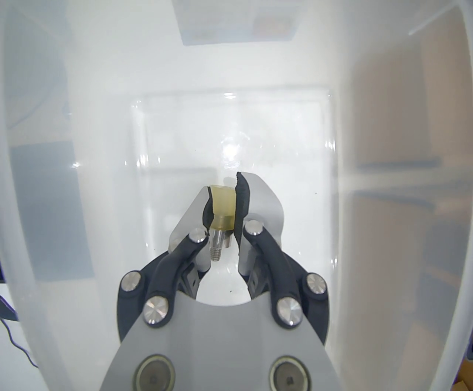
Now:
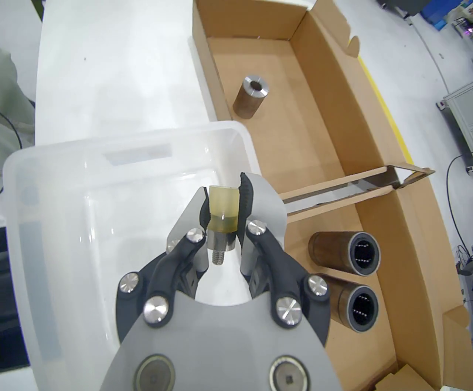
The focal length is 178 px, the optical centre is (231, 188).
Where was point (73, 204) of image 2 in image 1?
[117, 114]
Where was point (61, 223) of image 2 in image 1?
[100, 141]
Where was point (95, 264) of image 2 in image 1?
[144, 203]
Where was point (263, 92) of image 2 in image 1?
out of view
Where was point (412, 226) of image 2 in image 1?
out of view
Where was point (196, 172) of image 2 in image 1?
[297, 92]
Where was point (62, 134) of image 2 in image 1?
[104, 5]
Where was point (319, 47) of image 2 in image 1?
out of view
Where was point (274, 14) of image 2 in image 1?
out of view
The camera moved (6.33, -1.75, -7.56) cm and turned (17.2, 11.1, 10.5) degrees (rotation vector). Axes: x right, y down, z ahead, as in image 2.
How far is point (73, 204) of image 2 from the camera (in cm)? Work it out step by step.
In image 1: (117, 114)
Lens distortion: too large to triangulate
Depth by eye ≈ 20.1 cm
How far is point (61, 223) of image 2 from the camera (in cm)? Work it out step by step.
In image 1: (100, 141)
Lens distortion: too large to triangulate
Depth by eye ≈ 19.6 cm
